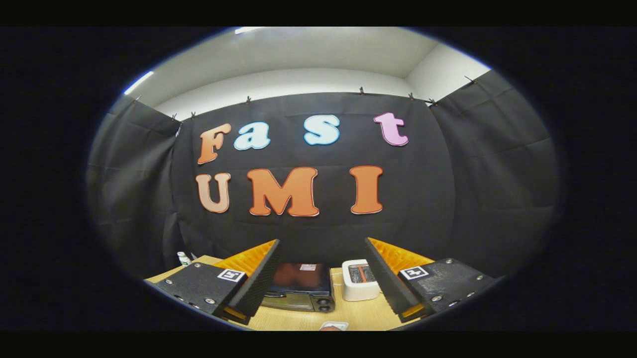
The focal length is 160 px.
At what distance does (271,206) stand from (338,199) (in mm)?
346

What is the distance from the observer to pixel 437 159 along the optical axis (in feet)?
2.67

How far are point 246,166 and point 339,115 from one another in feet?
2.03

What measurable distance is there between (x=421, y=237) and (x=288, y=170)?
87.0cm

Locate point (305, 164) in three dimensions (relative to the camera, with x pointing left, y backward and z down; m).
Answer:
(0.088, -0.822, -0.122)

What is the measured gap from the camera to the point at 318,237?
31.00 inches

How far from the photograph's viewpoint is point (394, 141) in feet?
2.73

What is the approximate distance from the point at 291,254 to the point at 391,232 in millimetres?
548

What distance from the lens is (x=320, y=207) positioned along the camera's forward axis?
79.8 cm

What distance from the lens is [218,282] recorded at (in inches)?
2.26

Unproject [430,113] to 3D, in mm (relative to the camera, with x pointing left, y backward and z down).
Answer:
(-746, -840, -573)

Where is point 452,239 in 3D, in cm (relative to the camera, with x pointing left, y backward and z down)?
(-83.8, -74.7, 40.0)

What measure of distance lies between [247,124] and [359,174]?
0.74 m

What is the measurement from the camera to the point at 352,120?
0.84m

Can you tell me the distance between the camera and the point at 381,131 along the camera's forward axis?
83.6cm

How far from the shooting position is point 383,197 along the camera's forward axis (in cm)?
79.9

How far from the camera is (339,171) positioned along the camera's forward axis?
2.661 ft

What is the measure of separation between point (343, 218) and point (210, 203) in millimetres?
801
